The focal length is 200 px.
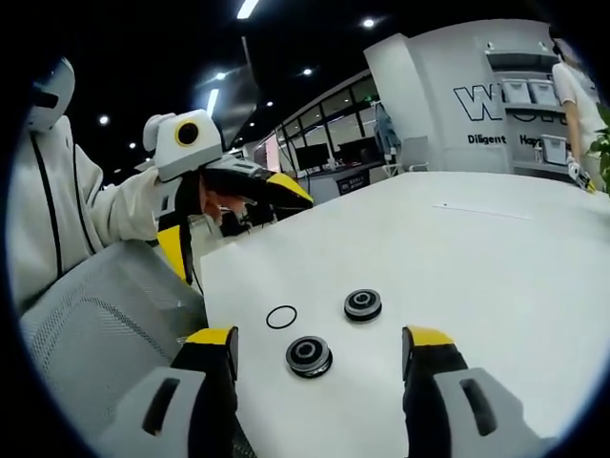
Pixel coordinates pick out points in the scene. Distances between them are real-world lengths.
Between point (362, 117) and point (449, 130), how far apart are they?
1.95 meters

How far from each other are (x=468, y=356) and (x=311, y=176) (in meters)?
2.65

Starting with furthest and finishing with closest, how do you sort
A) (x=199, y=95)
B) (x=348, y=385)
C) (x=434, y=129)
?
(x=199, y=95) > (x=434, y=129) > (x=348, y=385)

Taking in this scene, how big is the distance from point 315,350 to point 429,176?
95.8 centimetres

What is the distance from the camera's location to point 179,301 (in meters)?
0.27

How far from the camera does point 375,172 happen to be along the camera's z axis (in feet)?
8.00

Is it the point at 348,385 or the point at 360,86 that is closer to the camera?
the point at 348,385

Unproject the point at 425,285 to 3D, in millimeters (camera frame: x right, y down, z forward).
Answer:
(142, 66, 227)

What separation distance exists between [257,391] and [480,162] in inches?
50.79

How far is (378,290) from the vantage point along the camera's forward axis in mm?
250

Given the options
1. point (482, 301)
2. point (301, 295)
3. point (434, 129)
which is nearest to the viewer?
point (482, 301)

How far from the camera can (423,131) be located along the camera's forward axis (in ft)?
6.47

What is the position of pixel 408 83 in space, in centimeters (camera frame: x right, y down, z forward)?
(115.6, -187.6, 179.0)

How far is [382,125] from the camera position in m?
2.17

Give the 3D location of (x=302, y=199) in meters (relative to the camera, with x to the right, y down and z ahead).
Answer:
(-0.012, -0.033, 0.191)

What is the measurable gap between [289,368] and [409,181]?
88.8cm

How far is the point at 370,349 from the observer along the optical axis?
0.553ft

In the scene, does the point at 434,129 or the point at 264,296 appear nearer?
the point at 264,296

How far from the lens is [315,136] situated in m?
4.46

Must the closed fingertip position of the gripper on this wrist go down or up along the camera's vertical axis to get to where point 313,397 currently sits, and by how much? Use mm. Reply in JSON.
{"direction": "down", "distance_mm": 79}

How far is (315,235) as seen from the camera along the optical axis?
0.50 metres

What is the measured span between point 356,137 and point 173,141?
4.08 meters

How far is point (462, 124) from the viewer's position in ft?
5.49

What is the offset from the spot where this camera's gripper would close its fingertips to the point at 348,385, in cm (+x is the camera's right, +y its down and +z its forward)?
(2.4, 6.9, 1.1)

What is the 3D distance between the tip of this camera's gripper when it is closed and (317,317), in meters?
0.12

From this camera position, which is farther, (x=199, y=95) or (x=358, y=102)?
(x=358, y=102)

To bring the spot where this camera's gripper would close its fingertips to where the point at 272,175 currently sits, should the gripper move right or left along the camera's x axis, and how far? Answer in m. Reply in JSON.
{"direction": "left", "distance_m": 0.047}
